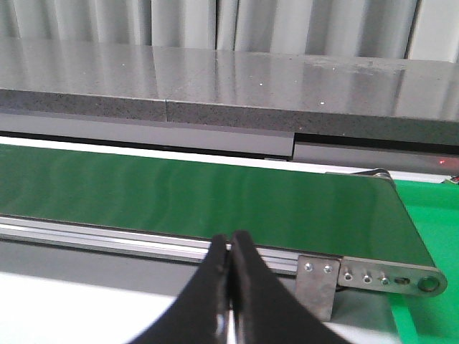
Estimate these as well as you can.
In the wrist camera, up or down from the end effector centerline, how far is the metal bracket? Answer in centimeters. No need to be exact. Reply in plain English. Looks like 13 centimeters down.
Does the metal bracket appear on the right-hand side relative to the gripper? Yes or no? Yes.
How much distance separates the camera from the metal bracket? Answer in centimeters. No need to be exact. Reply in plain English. Around 30 centimeters.
